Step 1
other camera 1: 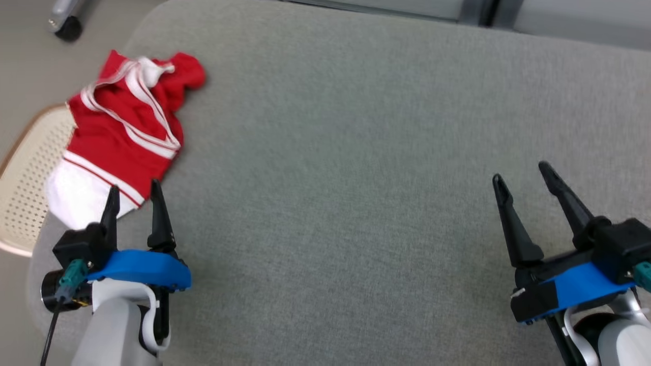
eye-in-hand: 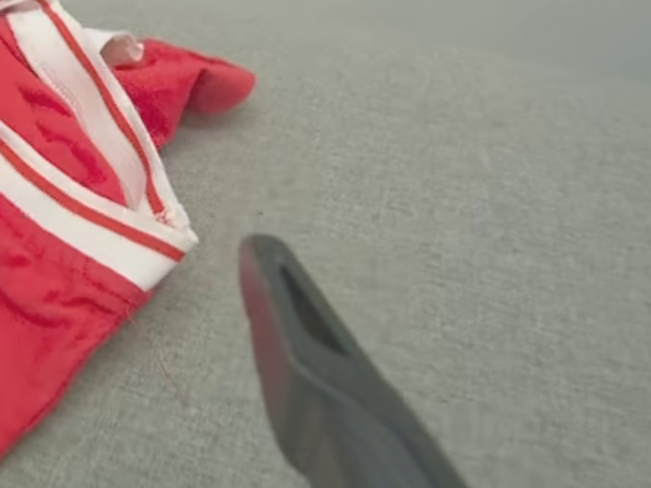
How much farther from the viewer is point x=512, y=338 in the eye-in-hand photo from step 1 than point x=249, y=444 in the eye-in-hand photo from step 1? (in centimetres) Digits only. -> 4.3
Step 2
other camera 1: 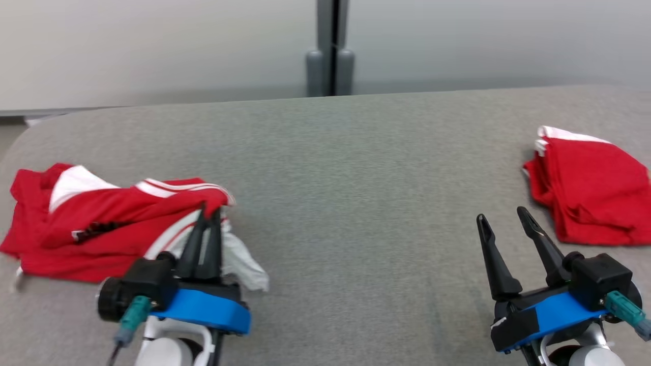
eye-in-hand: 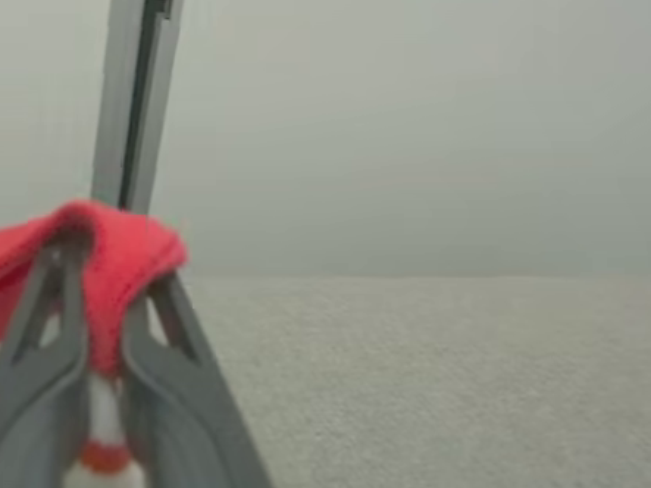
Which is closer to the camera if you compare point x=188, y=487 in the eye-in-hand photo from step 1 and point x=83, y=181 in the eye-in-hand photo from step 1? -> point x=188, y=487 in the eye-in-hand photo from step 1
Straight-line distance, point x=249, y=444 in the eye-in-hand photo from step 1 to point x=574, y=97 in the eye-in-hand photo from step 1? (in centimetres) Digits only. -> 24.5
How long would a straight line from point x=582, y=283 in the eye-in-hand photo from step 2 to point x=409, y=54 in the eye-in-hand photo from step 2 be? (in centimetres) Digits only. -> 28.9
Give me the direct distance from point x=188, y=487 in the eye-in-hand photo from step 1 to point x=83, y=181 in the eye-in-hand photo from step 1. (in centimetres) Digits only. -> 9.1
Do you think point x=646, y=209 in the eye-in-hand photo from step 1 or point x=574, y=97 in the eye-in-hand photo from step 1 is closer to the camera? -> point x=646, y=209 in the eye-in-hand photo from step 1
